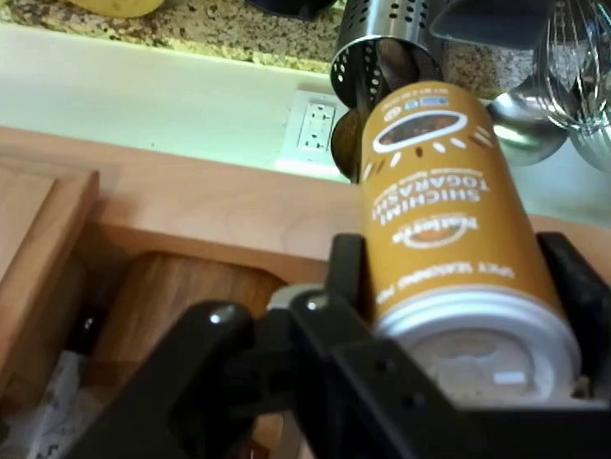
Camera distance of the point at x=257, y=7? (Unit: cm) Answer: 74.7 cm
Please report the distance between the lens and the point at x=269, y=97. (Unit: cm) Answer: 71.1 cm
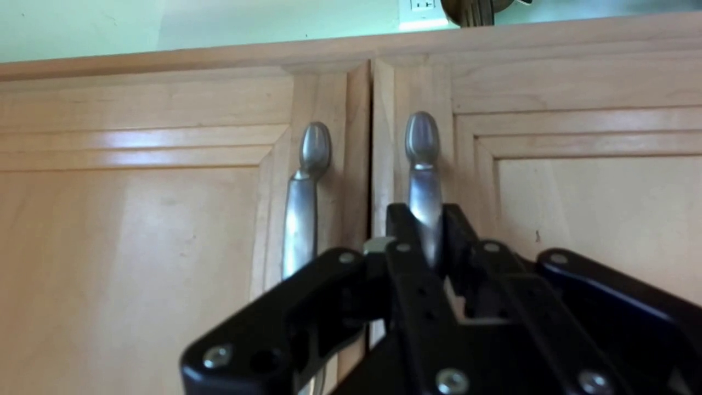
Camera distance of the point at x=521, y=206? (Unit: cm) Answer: 18.4 cm
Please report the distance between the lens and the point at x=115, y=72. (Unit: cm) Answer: 24.5 cm
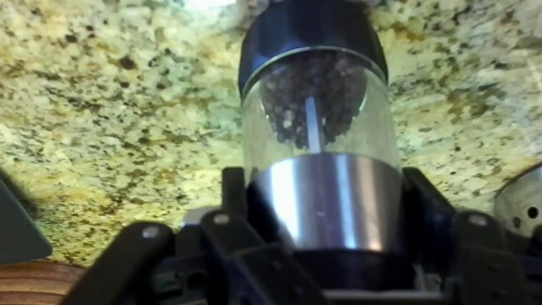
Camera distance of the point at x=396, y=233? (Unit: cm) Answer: 13.1 cm
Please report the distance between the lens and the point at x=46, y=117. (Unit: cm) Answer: 23.9 cm
